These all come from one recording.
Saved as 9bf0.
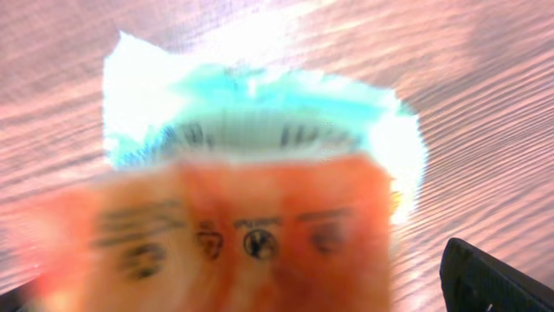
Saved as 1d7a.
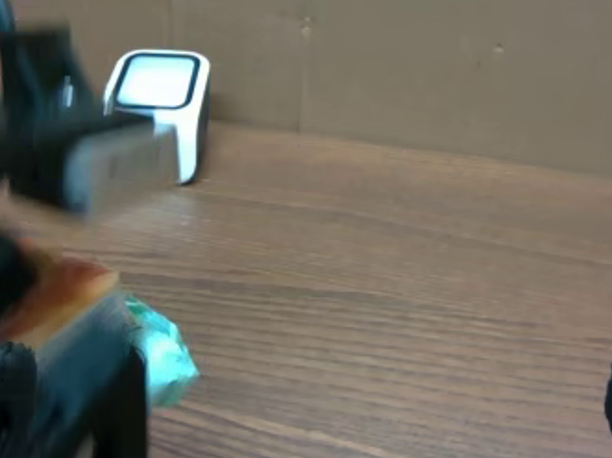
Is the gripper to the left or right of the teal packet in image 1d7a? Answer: Right
